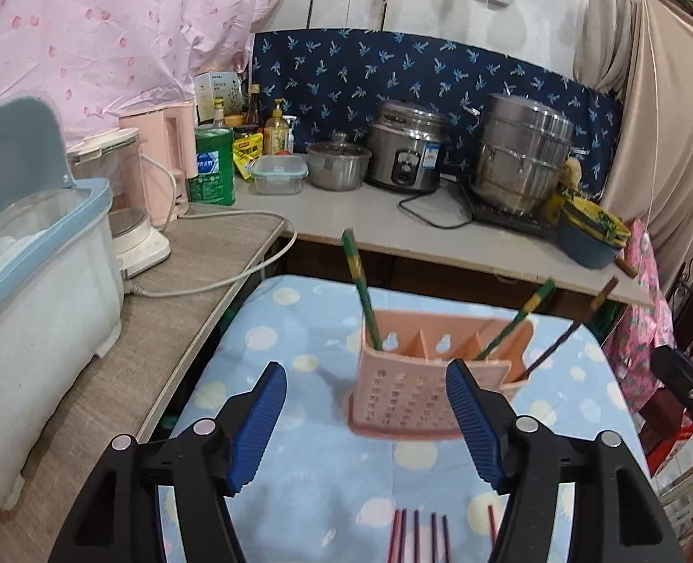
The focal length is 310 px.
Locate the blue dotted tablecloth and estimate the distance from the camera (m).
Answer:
(288, 359), 0.411 m

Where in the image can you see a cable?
[223, 284]

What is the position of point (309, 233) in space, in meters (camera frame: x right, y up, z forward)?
(-0.077, 0.099, 0.632)

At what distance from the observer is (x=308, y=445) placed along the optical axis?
311 mm

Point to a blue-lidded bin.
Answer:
(27,299)

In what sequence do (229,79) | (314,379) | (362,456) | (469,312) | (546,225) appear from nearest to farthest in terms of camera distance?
1. (362,456)
2. (314,379)
3. (469,312)
4. (546,225)
5. (229,79)

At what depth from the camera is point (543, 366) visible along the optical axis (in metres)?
0.420

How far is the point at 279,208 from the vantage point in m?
0.712

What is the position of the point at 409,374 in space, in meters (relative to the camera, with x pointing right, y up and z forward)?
(0.054, -0.080, 0.255)

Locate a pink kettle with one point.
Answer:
(163, 163)

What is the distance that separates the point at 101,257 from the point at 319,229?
460 mm

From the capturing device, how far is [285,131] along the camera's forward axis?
91.7 centimetres

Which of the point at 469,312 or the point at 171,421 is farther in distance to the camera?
the point at 469,312

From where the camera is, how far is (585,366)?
41.7 cm

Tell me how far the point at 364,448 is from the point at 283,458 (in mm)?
92

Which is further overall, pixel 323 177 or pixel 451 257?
pixel 323 177

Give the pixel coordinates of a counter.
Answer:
(389, 214)

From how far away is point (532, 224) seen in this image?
74.5 centimetres

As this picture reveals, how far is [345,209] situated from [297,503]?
636mm

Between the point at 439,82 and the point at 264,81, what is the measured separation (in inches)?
25.52

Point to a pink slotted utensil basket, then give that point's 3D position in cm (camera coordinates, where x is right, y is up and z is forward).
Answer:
(429, 374), at (7.1, -8.1, 25.3)

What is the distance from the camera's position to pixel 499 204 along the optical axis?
759mm

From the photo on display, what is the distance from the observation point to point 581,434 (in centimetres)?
30.9
